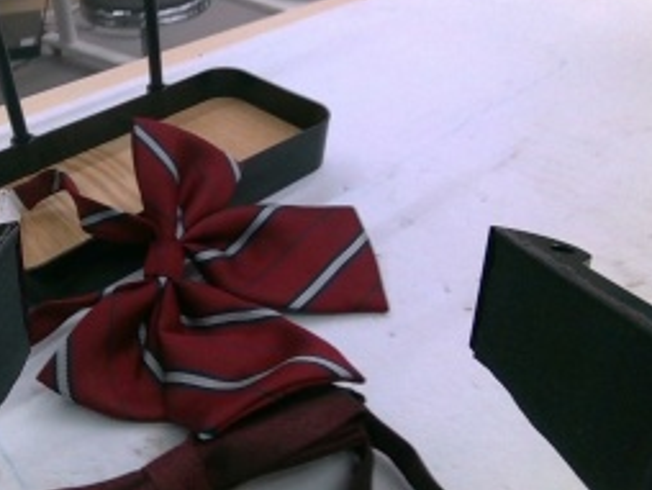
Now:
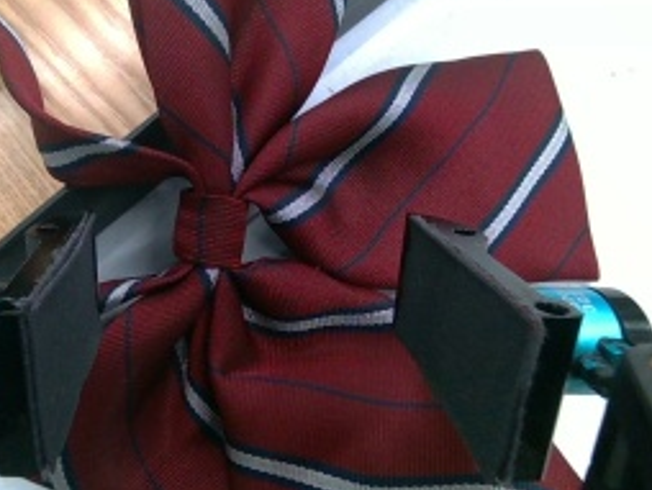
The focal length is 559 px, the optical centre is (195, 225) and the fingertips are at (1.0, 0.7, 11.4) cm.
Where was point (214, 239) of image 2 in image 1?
[165, 262]
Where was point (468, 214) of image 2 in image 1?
[306, 270]
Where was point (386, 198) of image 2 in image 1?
[261, 259]
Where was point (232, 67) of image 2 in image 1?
[180, 189]
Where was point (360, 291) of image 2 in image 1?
[246, 301]
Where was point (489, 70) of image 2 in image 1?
[319, 209]
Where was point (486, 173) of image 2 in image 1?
[317, 252]
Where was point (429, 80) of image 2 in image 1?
[283, 208]
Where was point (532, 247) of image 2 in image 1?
[345, 291]
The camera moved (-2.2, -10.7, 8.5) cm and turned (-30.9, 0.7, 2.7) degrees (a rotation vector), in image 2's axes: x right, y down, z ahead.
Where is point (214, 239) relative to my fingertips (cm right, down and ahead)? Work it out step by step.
In image 1: (165, 262)
Lens distortion: small
With the camera's turn undone = (165, 262) rotated by (30.9, -0.7, -2.7) degrees = (148, -59)
Parallax in y = -59 − 239 = -298 px
Pixels from centre = -59 − 225 = -284 px
Depth = (focal length × move down − pixels from centre × move ahead) ÷ parallax = (559 × (-10.7) − (-284) × 8.5) ÷ (-298) = (-5981.3 − (-2414)) ÷ (-298) = -3567.3 ÷ (-298) = 12.0 cm
Right of the camera = (x − centre x) × depth ÷ focal length = (214 − 195) × 12.0 ÷ 559 = 0.4 cm
Down from the camera = (y − centre y) × depth ÷ focal length = (239 − 225) × 12.0 ÷ 559 = 0.3 cm
From the fingertips = (right, down, depth) − fingertips = (0.4, 0.3, 12.0) − (1.0, 0.7, 11.4) = (-0.6, -0.4, 0.6) cm
Would closing now pinch that exact spot? maybe
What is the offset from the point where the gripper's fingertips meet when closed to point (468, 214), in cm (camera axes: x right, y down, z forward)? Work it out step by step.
In image 1: (306, 270)
Lens distortion: small
With the camera's turn undone = (306, 270) rotated by (30.9, -0.7, -2.7) degrees = (305, -57)
Parallax in y = -57 − 214 = -271 px
Pixels from centre = -57 − 225 = -282 px
Depth = (focal length × move down − pixels from centre × move ahead) ÷ parallax = (559 × (-10.7) − (-282) × 8.5) ÷ (-271) = (-5981.3 − (-2397)) ÷ (-271) = -3584.3 ÷ (-271) = 13.2 cm
Right of the camera = (x − centre x) × depth ÷ focal length = (468 − 195) × 13.2 ÷ 559 = 6.4 cm
Down from the camera = (y − centre y) × depth ÷ focal length = (214 − 225) × 13.2 ÷ 559 = -0.3 cm
From the fingertips = (right, down, depth) − fingertips = (6.4, -0.3, 13.2) − (1.0, 0.7, 11.4) = (5.4, -1.0, 1.8) cm
Would closing now pinch that exact spot? no
